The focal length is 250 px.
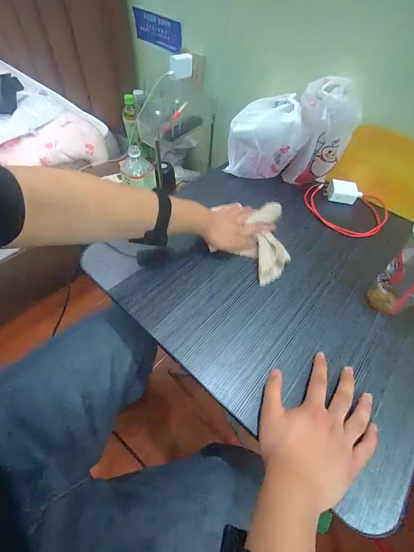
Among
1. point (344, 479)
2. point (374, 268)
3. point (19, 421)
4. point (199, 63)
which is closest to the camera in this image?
point (344, 479)

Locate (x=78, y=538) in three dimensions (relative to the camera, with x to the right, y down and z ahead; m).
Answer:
(-0.161, 0.330, 0.314)

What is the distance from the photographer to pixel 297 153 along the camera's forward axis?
56.7 centimetres

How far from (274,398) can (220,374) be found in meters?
0.081

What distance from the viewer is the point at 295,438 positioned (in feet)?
0.937

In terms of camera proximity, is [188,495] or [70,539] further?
[188,495]

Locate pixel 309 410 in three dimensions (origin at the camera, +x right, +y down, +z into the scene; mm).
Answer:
(128, 168, 312)

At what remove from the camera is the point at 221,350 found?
38.7 centimetres

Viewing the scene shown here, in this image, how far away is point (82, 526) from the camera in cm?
32.4

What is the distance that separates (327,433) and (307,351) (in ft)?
0.380

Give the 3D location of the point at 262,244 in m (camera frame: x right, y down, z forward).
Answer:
(0.105, -0.059, 0.473)

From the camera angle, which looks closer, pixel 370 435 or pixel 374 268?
pixel 370 435

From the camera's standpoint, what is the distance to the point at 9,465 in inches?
12.62

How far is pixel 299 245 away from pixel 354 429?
1.078ft

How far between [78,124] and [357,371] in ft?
3.807

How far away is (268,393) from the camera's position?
331mm

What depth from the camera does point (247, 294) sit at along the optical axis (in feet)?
1.455

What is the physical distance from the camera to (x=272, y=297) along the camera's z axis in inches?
17.38

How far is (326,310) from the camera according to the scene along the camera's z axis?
43.4 cm

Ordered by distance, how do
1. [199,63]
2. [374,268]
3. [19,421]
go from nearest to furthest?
[19,421], [374,268], [199,63]

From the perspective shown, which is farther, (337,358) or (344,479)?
(337,358)

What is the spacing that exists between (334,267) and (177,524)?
0.478 metres

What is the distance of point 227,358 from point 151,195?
26.8 cm
